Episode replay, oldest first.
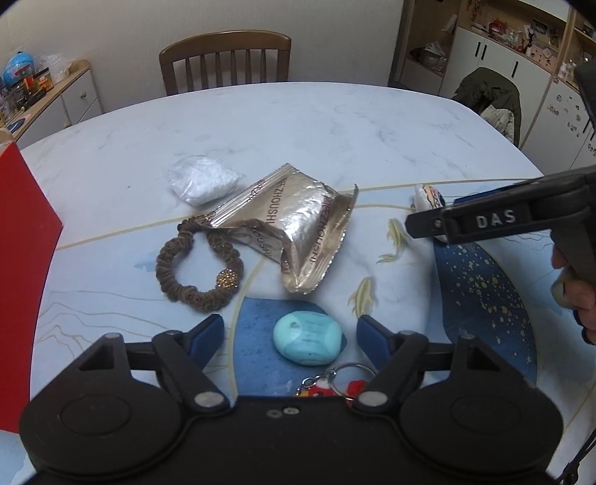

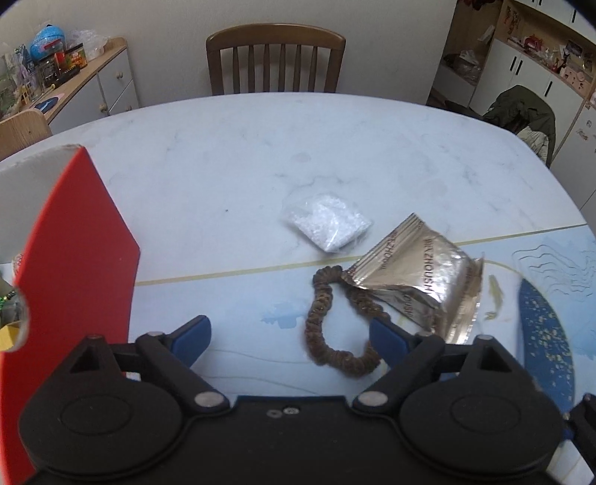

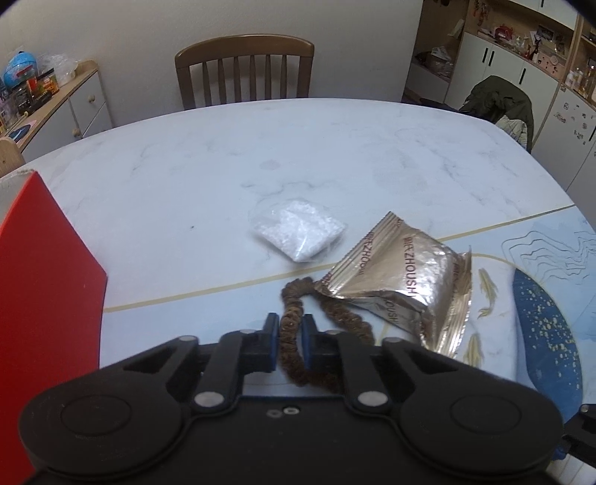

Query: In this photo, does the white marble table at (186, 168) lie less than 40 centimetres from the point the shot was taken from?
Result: Yes
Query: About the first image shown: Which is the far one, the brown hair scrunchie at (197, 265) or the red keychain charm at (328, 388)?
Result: The brown hair scrunchie
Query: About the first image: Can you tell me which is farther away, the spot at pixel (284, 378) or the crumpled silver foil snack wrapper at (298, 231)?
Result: The crumpled silver foil snack wrapper at (298, 231)
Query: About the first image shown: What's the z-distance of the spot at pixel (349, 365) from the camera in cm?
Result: 14.7 centimetres
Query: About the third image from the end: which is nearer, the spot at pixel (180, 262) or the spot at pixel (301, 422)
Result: The spot at pixel (301, 422)
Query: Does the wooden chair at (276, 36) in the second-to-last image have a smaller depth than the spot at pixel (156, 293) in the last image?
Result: No
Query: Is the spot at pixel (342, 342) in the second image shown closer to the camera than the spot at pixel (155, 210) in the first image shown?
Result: Yes
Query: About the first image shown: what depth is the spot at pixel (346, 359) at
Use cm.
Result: 15.0 centimetres
